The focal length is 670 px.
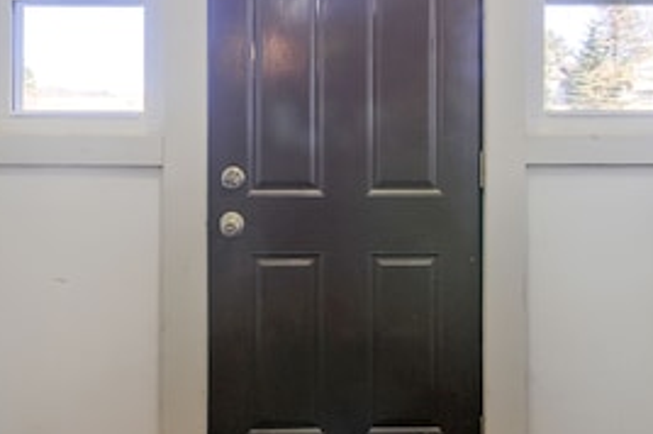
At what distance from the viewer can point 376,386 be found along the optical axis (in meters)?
2.03

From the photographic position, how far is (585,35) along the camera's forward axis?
201cm

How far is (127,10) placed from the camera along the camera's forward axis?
200 centimetres

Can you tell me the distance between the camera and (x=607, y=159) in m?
1.96

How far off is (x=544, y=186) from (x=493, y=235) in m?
0.21

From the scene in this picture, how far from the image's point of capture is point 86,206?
199cm

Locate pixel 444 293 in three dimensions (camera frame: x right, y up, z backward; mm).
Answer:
(353, -220, -2004)

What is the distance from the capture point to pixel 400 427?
6.71 feet

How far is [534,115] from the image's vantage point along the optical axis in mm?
2015

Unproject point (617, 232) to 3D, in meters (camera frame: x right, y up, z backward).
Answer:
(0.87, -0.04, -1.99)

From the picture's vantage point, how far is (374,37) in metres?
1.93

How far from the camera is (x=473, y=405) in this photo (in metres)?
2.03

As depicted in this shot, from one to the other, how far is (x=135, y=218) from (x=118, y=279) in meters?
0.19

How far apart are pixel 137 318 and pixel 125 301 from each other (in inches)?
2.4

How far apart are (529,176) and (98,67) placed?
1.35m

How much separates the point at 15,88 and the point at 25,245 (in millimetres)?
484

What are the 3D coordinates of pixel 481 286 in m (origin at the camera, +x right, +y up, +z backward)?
(0.46, -0.20, -2.00)

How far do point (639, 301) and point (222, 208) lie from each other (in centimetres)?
127
